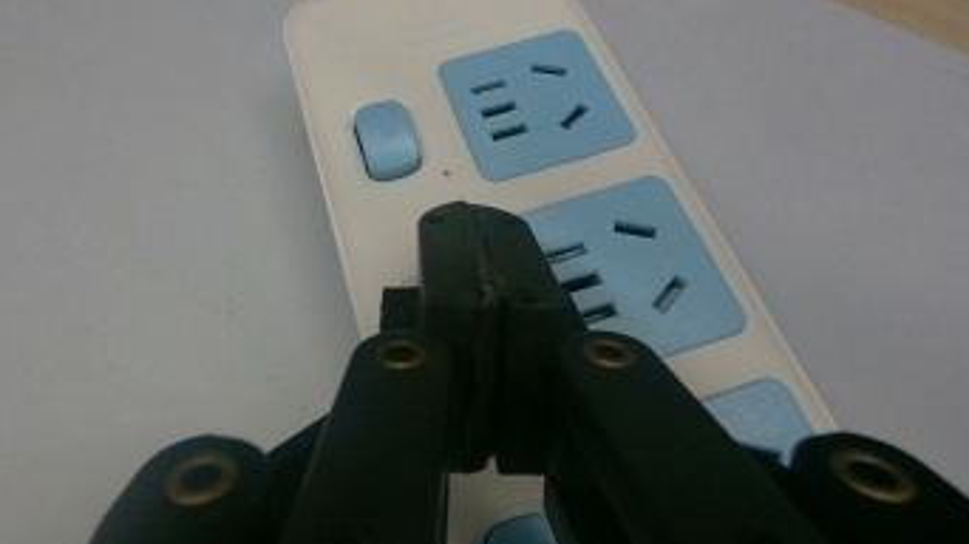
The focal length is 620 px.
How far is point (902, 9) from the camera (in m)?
0.201
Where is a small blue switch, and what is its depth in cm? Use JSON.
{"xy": [389, 140], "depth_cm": 12.7}
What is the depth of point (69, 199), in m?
0.164
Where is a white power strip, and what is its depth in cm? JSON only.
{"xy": [381, 55], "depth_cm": 14.1}
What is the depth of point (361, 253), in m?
0.118
